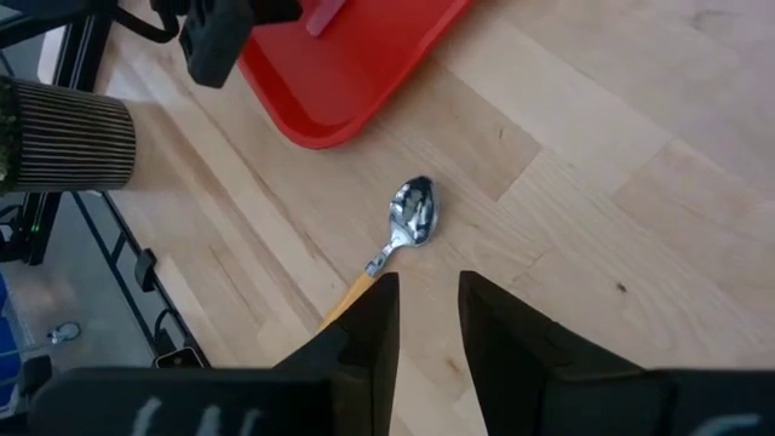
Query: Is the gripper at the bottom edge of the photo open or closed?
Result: The gripper is open.
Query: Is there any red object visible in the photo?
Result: Yes, there is.
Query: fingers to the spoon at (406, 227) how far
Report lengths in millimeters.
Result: Estimated at 187 millimetres.
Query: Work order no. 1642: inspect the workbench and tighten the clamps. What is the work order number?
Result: The work order number is 1642.
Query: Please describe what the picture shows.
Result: The picture shows a black gripper above a wooden surface on which a metal spoon with a yellowish handle lies near a red tray, with a ribbed pot at the left.
